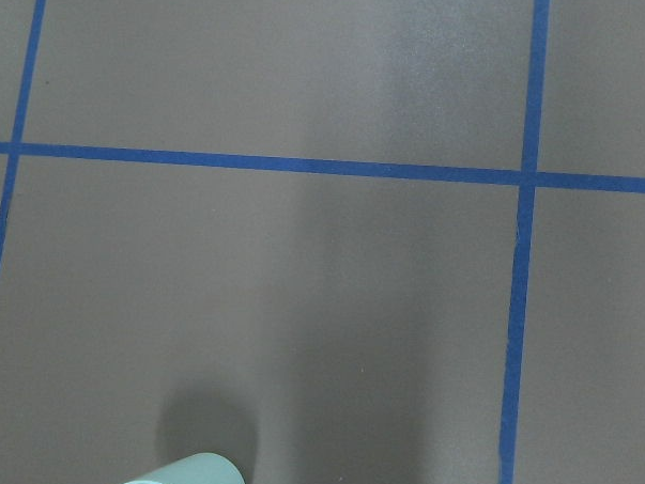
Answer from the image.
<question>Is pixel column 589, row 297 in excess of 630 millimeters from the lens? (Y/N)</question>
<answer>N</answer>
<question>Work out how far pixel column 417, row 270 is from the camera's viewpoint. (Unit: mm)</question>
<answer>340 millimeters</answer>
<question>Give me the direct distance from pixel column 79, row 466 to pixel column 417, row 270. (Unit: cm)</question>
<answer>29.3 centimeters</answer>
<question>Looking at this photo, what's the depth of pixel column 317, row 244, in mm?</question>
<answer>355 millimeters</answer>
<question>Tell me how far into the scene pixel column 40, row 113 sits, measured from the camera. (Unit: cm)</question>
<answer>40.9 centimeters</answer>
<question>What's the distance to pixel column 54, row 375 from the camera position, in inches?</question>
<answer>15.1 inches</answer>
